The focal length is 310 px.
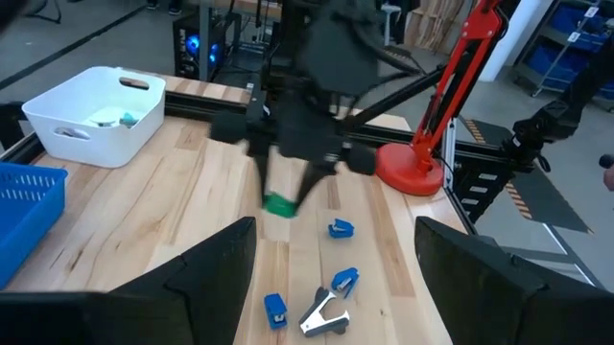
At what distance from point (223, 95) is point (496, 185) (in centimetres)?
72.2

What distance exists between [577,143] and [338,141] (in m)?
4.29

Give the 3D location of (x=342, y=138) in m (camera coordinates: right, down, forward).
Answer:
(0.030, -0.034, 0.286)

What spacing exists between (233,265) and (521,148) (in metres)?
0.86

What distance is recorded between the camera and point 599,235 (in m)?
2.13

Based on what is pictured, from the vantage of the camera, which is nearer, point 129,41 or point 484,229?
point 484,229

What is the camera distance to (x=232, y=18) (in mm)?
2616

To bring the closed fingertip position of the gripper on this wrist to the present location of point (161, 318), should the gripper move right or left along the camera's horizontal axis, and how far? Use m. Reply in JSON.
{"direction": "left", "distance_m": 0.034}

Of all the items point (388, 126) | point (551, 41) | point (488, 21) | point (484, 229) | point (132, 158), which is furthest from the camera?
point (551, 41)

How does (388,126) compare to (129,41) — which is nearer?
(388,126)

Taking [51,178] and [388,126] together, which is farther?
[388,126]

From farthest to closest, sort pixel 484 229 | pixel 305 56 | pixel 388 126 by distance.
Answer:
pixel 484 229, pixel 388 126, pixel 305 56

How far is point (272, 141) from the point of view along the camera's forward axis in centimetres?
34.1

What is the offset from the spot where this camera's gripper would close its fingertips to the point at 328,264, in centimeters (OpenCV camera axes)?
(1.7, 10.7, 32.6)

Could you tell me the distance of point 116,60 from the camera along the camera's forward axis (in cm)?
260.5

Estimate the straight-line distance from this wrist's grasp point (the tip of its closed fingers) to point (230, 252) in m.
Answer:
0.04

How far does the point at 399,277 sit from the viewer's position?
1.459 feet

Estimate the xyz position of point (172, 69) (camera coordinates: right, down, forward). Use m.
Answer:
(-1.196, -0.928, 2.700)

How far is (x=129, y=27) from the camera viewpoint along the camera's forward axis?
3272 millimetres

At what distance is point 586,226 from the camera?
218.0 cm

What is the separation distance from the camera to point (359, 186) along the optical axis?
0.59 meters

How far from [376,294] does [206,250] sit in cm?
38.3

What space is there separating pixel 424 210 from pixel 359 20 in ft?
1.38

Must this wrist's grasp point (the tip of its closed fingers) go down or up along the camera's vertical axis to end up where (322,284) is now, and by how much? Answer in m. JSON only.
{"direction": "down", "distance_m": 0.125}

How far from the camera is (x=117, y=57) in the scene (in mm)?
2671

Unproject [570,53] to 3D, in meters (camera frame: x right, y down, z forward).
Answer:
(3.298, -1.545, 3.877)

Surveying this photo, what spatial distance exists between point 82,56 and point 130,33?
29.95 inches
